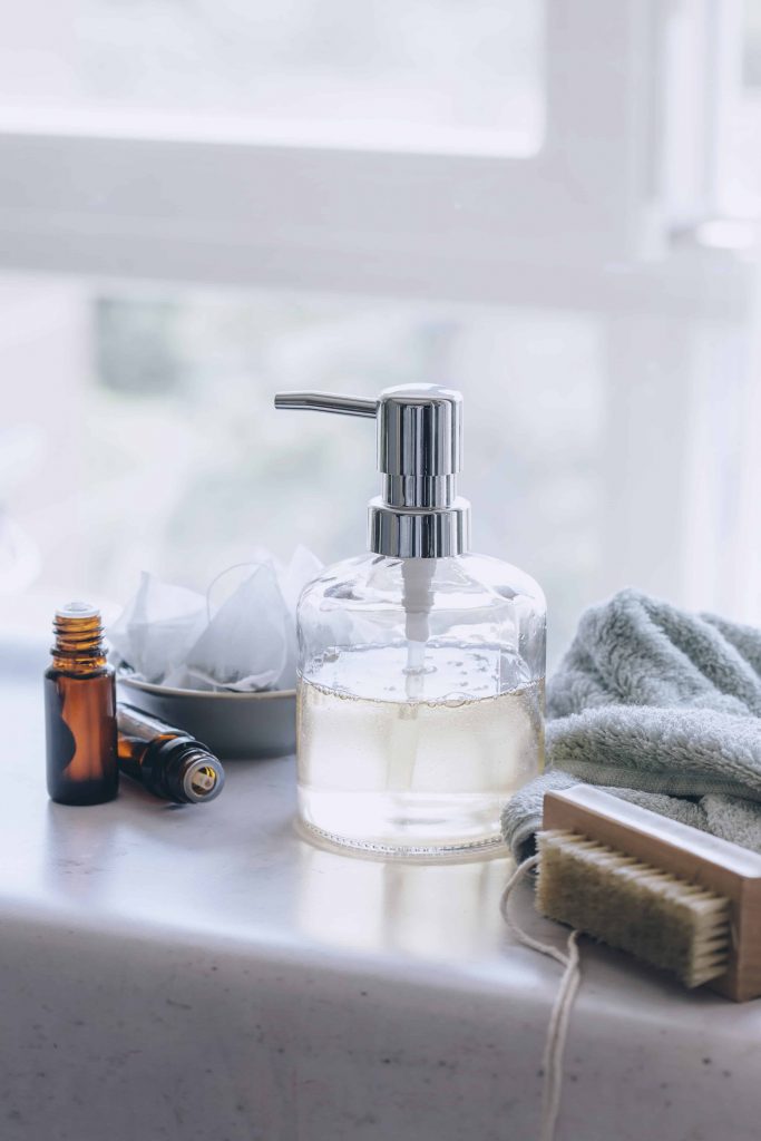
> Edge to edge, how wide is the amber glass bottle at column 81, row 710?
2.4 centimeters
> Along whichever side is longest, how long is the amber glass bottle at column 81, row 710?
6.7 centimeters
> Camera distance of the amber glass bottle at column 81, row 710?
71.1 centimeters
